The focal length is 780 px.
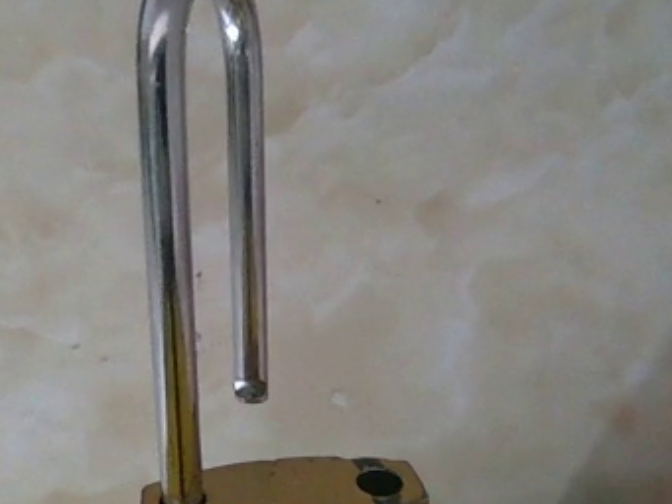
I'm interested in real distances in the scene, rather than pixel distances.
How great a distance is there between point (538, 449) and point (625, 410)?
0.028 metres

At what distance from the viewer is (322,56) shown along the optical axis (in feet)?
0.691

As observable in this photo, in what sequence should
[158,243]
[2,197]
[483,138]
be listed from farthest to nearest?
[483,138] > [2,197] > [158,243]

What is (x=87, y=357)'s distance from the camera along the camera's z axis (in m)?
0.200

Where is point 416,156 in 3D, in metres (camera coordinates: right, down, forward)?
(0.021, -0.026, 0.216)

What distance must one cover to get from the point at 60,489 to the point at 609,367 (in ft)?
0.515

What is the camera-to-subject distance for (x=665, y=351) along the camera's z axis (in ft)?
0.760

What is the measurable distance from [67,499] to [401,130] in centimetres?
13.4

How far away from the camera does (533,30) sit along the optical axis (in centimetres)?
22.2

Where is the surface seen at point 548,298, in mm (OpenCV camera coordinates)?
(59, 13, 224)

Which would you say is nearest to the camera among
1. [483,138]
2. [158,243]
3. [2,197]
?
[158,243]

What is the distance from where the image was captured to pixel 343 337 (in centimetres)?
21.3

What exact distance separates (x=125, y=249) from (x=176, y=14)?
5.20 inches

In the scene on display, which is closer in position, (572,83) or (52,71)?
(52,71)

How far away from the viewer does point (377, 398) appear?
0.706 feet

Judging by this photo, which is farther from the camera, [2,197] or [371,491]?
[2,197]

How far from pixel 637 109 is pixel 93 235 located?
0.507ft

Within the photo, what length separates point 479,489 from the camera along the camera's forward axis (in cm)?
22.1

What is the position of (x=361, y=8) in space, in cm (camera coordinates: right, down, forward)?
(0.6, -6.5, 21.2)

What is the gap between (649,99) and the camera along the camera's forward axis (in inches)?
9.02

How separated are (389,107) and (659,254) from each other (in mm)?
88

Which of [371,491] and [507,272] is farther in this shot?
[507,272]

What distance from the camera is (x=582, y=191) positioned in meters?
0.226
